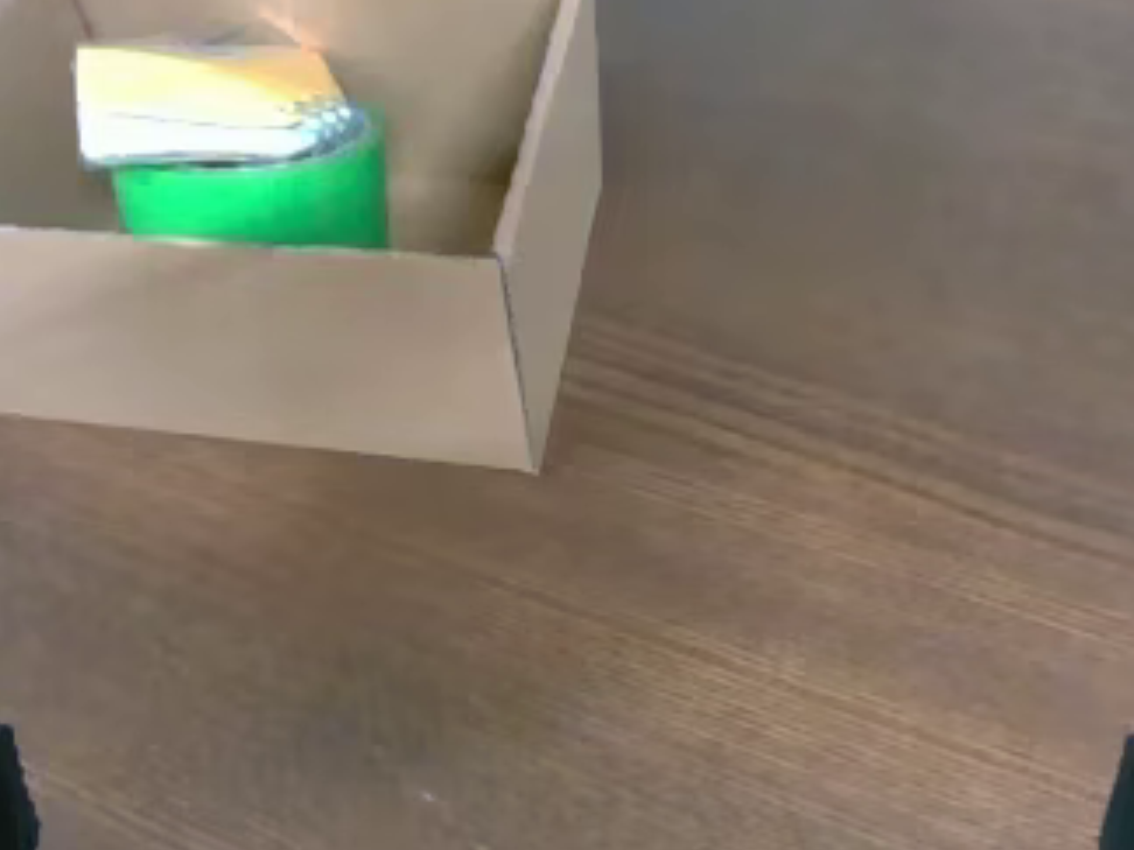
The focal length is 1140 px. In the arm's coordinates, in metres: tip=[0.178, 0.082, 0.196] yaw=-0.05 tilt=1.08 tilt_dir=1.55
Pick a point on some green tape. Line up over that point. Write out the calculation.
Green tape: at (313, 197)
Spot straight below the gripper: below the image
Gap right in the image ≈ -0.089 m
Gap up in the image ≈ 0.222 m
Image right, in the arm's axes = (cos(yaw), sin(yaw)) = (cos(-0.05), sin(-0.05)) = (0.999, -0.050)
Image up, in the arm's axes = (-sin(yaw), cos(yaw)) = (0.050, 0.999)
Move = gap right × image right + gap up × image up = -0.089 × (0.999, -0.050) + 0.222 × (0.050, 0.999) = (-0.078, 0.226) m
Target = tip + move = (0.178, 0.082) + (-0.078, 0.226) = (0.100, 0.308) m
Distance to move = √((-0.078)² + 0.226²) = 0.239 m
Already lined up (within 0.02 m)? 0.239 ≥ 0.02, so no
